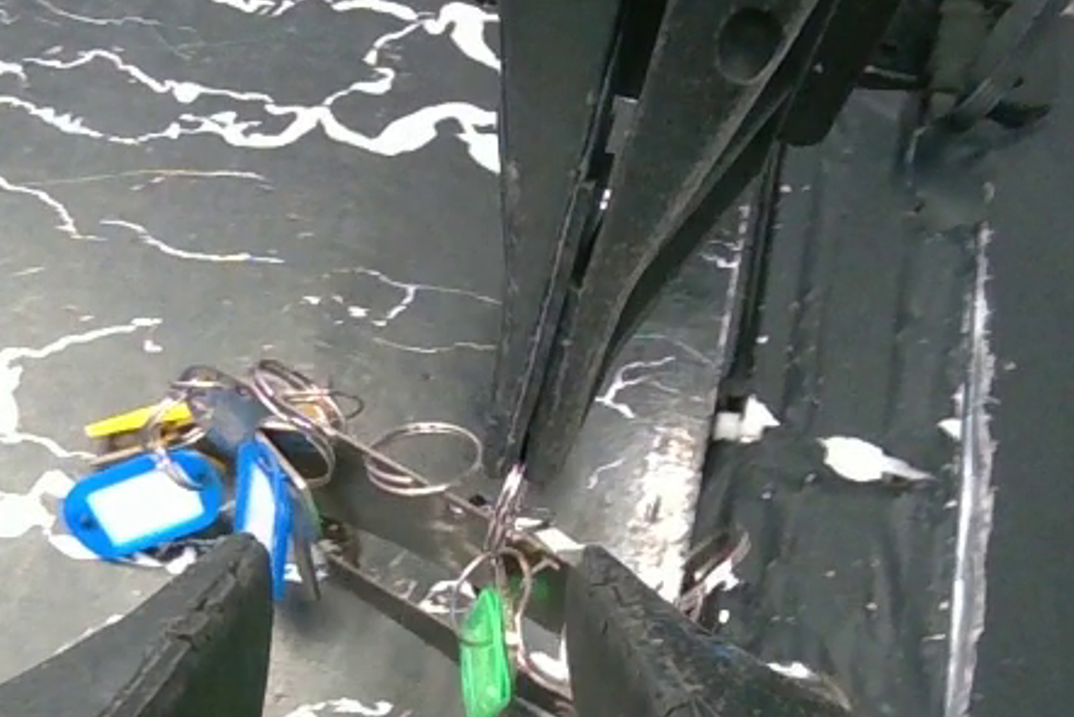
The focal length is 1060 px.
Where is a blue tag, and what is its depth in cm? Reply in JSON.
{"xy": [129, 511], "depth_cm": 26.0}
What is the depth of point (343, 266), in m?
0.305
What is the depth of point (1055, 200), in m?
0.325
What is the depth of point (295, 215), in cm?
31.1
